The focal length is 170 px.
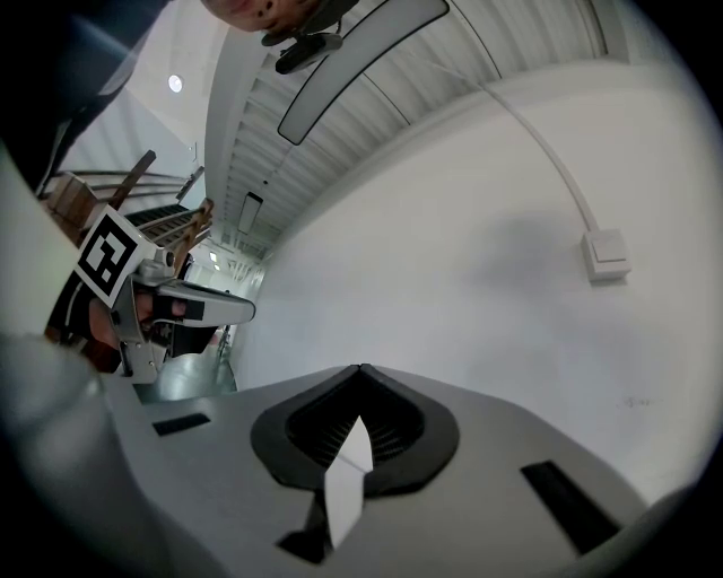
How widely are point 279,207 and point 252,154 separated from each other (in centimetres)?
65.0

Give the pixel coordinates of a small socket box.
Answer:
(608,253)

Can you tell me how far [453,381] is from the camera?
326 mm

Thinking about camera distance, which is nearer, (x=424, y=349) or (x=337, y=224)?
(x=424, y=349)

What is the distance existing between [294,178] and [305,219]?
0.55m

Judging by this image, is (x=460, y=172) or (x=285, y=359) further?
(x=285, y=359)

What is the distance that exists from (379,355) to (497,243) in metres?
0.45

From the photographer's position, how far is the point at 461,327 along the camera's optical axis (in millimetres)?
356

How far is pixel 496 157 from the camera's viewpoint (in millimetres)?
380

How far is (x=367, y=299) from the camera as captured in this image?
633mm

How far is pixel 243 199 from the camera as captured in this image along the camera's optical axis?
1.55 metres

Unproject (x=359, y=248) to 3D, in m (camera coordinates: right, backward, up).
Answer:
(-0.009, -0.792, 0.172)

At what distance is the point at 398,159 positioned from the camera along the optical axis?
81.8cm

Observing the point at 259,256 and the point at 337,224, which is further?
the point at 259,256

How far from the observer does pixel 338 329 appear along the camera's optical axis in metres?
0.71

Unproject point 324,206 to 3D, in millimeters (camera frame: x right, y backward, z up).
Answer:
(-346, -1499, 746)

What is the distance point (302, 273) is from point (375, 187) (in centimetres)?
80.7

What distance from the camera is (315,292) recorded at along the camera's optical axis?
0.99m
